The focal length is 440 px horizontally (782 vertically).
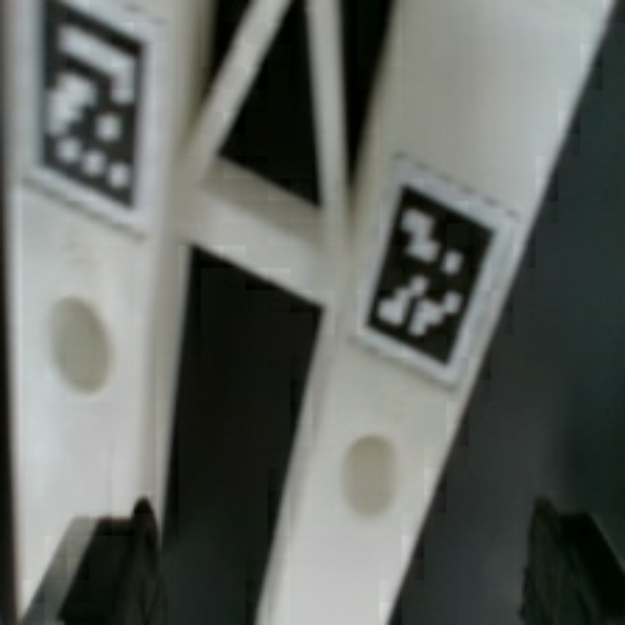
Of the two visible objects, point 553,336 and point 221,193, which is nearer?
point 221,193

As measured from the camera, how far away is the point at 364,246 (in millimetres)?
94

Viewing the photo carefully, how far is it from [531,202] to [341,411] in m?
0.048

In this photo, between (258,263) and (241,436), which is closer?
(258,263)

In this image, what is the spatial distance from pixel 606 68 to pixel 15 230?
0.455 feet

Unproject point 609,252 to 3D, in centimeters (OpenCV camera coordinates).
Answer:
(7.9, -0.8, 11.9)

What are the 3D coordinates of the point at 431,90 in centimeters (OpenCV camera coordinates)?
(2.2, -2.3, 8.5)

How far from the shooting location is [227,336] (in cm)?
13.1

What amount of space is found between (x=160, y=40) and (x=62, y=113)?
0.024 metres

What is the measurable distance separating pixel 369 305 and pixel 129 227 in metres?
0.054

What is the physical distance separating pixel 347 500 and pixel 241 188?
0.051 m

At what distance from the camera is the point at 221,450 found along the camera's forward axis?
0.475 ft

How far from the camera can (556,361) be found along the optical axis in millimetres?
130

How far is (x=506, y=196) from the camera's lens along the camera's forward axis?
8.9 centimetres

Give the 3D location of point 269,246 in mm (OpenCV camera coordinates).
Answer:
(-11, -8, 100)

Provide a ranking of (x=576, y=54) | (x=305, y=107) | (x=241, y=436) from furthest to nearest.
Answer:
(x=241, y=436) > (x=305, y=107) > (x=576, y=54)

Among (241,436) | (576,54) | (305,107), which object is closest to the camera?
(576,54)

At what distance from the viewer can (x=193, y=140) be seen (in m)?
0.097

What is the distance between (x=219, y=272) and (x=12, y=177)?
49 mm

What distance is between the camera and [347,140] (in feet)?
0.362

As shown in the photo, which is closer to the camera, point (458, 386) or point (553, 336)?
point (458, 386)

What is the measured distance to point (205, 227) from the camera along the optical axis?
3.92 inches

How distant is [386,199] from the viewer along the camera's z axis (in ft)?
0.295
